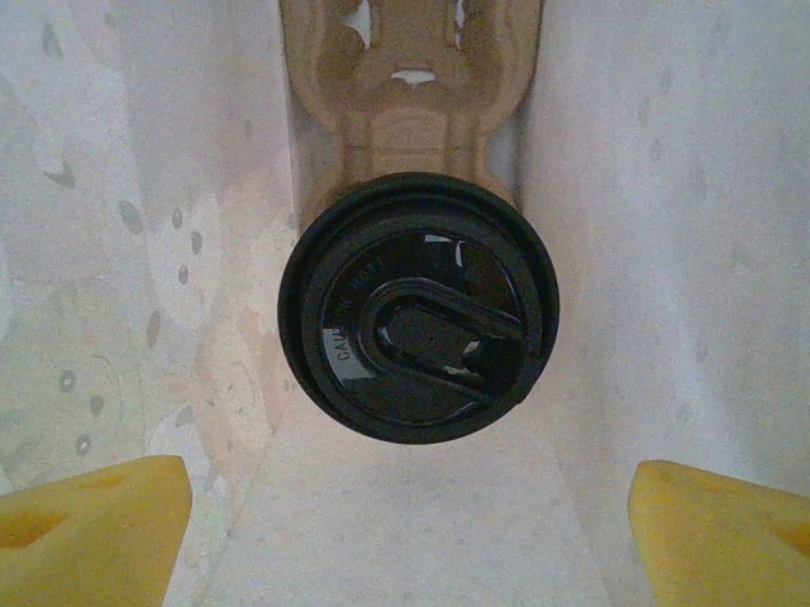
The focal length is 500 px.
1. If depth is the z coordinate along the optical axis, pointing away from the lens, is the depth of the brown cardboard carrier seen at (411, 63) lower than that of the takeout coffee seen at (418, 331)?
No.
2. Does the brown cardboard carrier seen at (411, 63) miss out on being the more distant of it and the takeout coffee seen at (418, 331) from the lens?
No.
